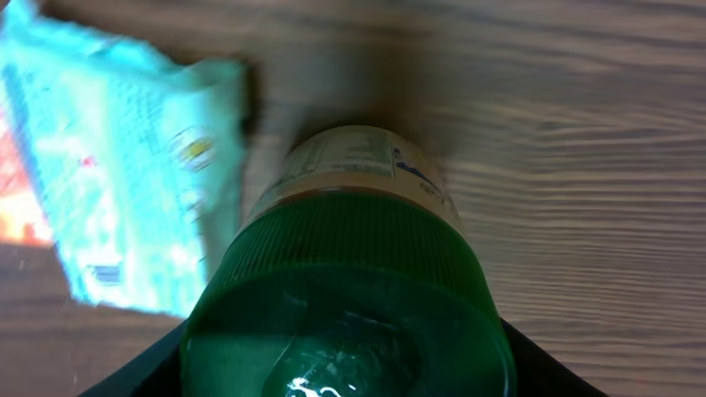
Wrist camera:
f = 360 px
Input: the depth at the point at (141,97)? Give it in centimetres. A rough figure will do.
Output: Somewhere near 10 centimetres.
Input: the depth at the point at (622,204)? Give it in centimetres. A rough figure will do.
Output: Somewhere near 14 centimetres.
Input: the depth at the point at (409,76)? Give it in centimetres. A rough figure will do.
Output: Somewhere near 12 centimetres.
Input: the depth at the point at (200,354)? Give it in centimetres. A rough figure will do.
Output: Somewhere near 6 centimetres.
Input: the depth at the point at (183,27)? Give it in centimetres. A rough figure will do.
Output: Somewhere near 12 centimetres.
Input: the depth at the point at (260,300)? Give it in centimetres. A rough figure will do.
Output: Somewhere near 6 centimetres.
